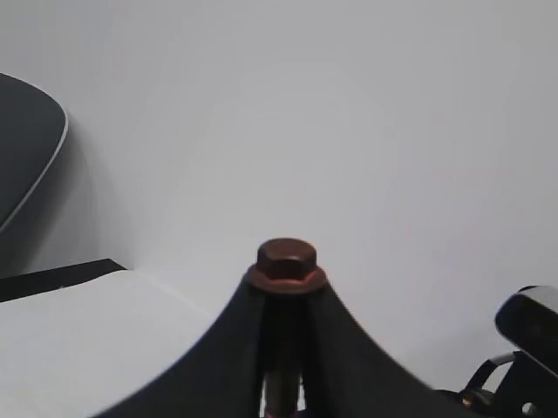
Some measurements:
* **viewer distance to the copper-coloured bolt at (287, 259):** 10.0 cm
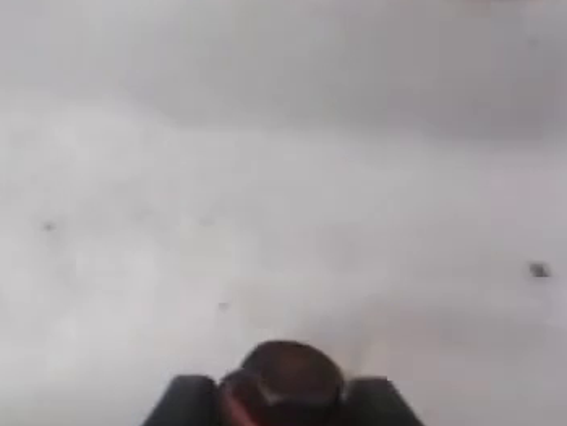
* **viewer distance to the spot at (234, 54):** 16.4 cm
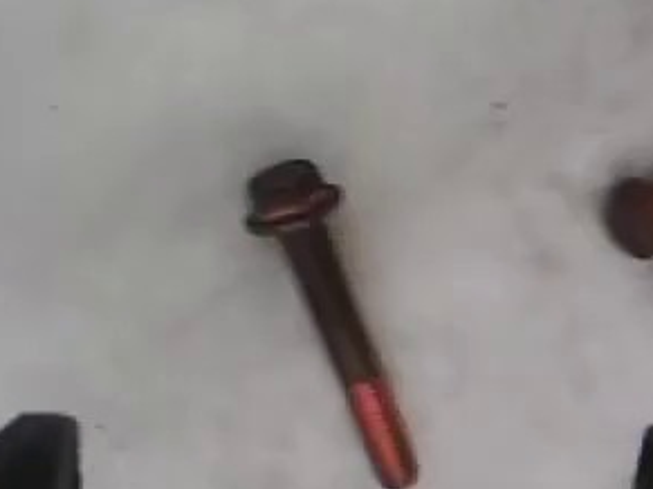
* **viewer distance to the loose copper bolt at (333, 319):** 23.0 cm
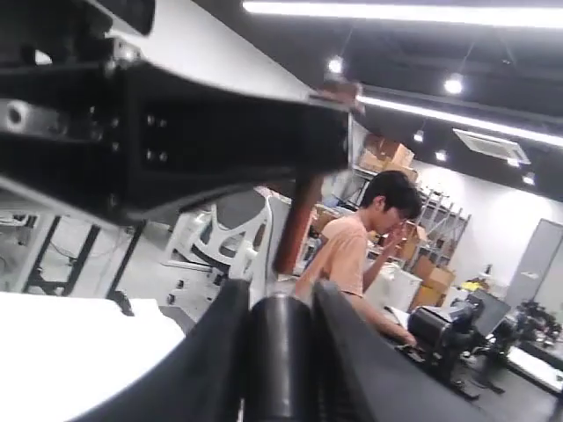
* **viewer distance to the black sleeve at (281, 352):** 9.3 cm
